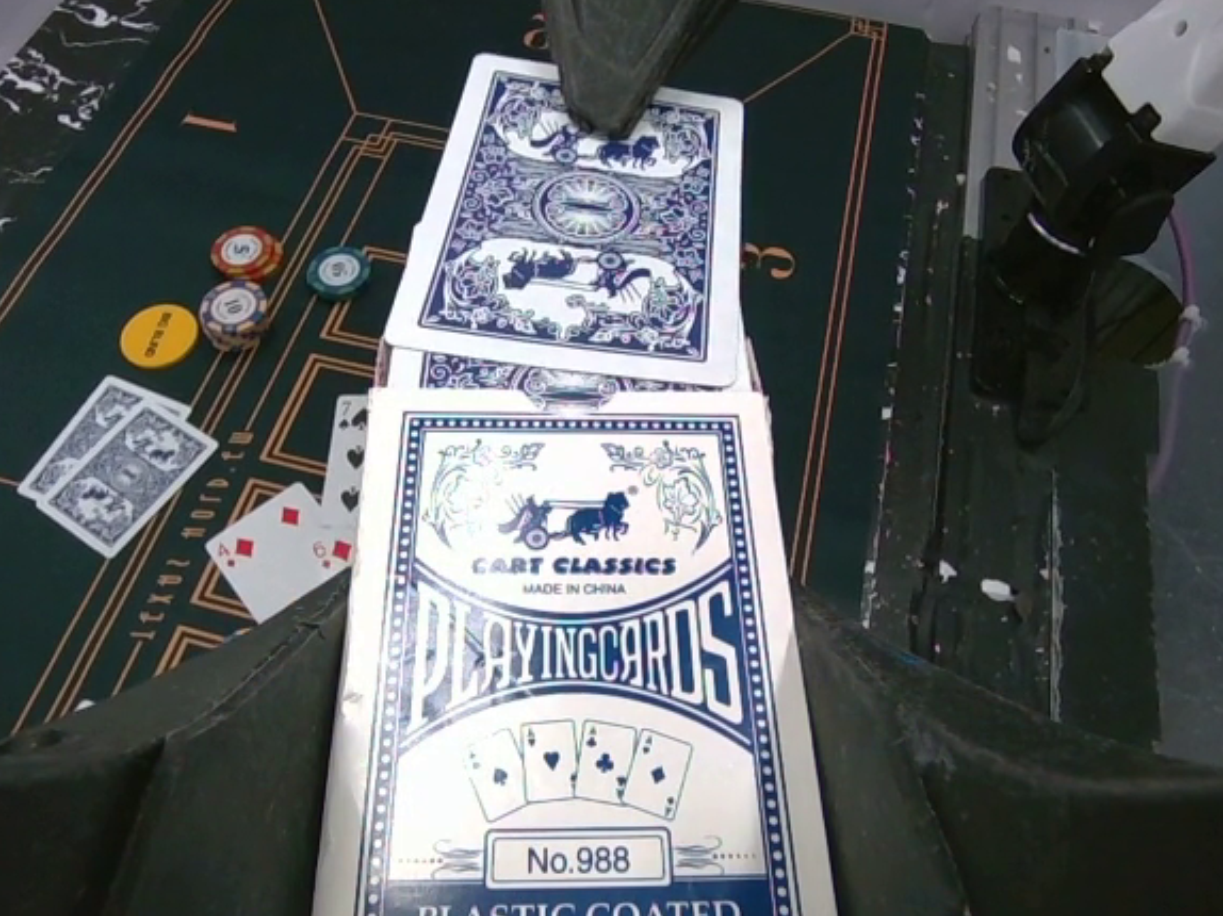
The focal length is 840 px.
**Could a parallel gripper set to 10cm close around the thin playing card at x=145, y=459?**
Yes

**Let me know the depth of the thin playing card at x=145, y=459. In centimetres, please.**
48.9

